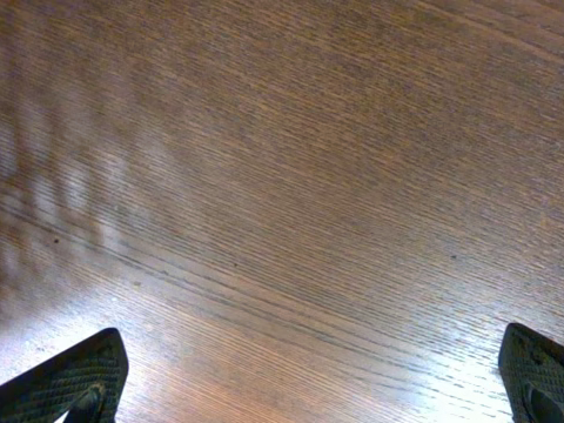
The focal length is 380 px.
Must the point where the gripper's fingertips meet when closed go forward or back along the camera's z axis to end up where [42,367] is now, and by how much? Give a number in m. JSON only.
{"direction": "back", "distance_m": 0.020}

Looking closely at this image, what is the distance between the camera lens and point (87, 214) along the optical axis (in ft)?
0.701

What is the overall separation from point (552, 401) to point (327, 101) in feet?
0.403

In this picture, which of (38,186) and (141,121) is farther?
(38,186)

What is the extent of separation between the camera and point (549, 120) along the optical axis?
13.1cm

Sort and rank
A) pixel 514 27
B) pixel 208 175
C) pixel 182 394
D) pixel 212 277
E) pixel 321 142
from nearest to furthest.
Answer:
1. pixel 514 27
2. pixel 321 142
3. pixel 208 175
4. pixel 212 277
5. pixel 182 394

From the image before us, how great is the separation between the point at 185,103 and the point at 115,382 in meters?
0.119

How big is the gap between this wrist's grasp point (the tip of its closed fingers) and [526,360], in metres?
0.049

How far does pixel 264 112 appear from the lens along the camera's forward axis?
0.164 meters

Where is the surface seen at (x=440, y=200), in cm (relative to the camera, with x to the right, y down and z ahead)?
(6.6, -0.5, 15.4)

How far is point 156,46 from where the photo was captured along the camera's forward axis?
0.168 m

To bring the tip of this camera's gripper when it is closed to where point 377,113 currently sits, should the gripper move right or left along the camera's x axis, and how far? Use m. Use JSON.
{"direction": "right", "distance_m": 0.031}

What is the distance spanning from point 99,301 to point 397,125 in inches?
7.76

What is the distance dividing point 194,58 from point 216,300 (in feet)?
0.396

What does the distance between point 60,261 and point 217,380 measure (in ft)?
0.378

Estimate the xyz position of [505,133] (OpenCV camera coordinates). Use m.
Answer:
(0.085, -0.030, 0.138)

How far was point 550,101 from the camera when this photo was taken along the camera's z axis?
0.129 m

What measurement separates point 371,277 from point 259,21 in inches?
4.74

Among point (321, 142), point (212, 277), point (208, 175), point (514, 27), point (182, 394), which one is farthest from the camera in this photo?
point (182, 394)

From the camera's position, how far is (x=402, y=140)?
0.150m

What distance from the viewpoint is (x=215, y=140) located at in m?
0.176

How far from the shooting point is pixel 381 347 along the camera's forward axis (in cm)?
18.8

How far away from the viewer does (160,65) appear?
171mm

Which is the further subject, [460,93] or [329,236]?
[329,236]

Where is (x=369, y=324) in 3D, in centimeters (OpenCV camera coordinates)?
(4.4, 5.6, 18.5)

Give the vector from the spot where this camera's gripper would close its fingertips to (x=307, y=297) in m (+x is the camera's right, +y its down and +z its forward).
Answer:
(0.005, 0.009, 0.096)

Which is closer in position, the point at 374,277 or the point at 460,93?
the point at 460,93
